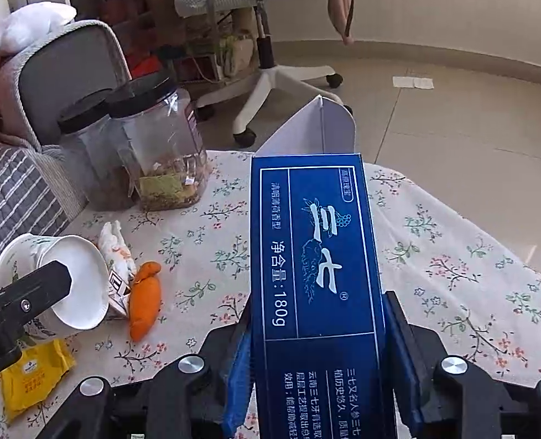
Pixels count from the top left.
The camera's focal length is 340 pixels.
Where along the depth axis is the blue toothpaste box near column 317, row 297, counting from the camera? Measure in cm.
10 centimetres, roughly.
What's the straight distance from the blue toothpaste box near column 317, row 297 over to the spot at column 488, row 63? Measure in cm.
~170 centimetres
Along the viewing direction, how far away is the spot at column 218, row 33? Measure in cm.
Roughly 136 centimetres.
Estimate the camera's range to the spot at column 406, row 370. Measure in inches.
3 inches from the camera.
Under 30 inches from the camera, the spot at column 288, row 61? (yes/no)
no
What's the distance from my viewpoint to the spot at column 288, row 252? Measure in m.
The depth is 0.11 metres.
